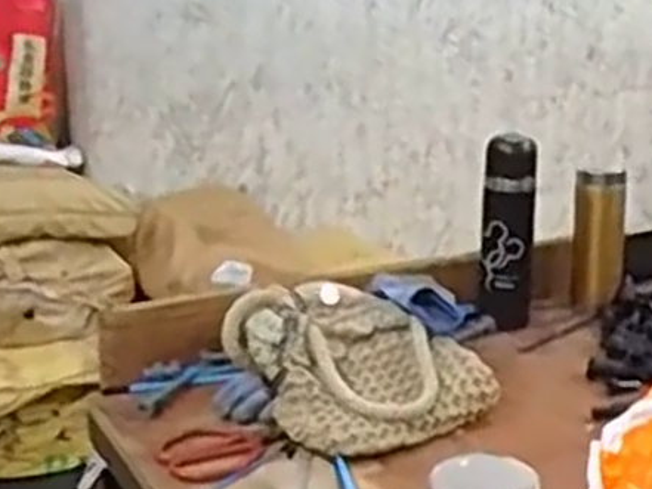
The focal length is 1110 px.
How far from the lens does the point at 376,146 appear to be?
287.1 centimetres

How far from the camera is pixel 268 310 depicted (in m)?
1.106

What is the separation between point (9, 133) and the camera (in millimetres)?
2598

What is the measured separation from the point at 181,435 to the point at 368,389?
0.190 m

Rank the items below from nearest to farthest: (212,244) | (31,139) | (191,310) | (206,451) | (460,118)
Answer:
1. (206,451)
2. (191,310)
3. (212,244)
4. (31,139)
5. (460,118)

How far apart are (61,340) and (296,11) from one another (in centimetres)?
94.8

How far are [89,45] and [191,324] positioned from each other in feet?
4.970

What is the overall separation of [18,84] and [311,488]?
1810 millimetres

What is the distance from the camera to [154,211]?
256.1 cm

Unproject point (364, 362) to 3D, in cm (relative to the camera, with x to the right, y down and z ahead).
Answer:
(4.0, 12.1, 115.1)

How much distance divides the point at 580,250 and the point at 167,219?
136.3cm

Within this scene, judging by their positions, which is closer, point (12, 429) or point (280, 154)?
point (12, 429)

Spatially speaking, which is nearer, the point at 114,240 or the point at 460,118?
the point at 114,240

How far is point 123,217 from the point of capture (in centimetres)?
242.8

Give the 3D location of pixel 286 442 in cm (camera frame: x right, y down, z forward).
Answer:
(-3.7, 18.5, 106.1)

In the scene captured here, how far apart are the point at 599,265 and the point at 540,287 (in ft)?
0.303

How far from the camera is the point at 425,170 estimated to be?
9.757 ft

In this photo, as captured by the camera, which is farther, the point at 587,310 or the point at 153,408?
the point at 587,310

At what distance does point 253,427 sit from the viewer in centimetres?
109.0

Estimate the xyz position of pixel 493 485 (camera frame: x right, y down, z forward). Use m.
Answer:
(0.115, 0.165, 0.767)

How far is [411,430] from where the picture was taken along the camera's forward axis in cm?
105.2

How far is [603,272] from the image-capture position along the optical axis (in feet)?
4.451

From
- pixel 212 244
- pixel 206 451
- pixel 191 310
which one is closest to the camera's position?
pixel 206 451
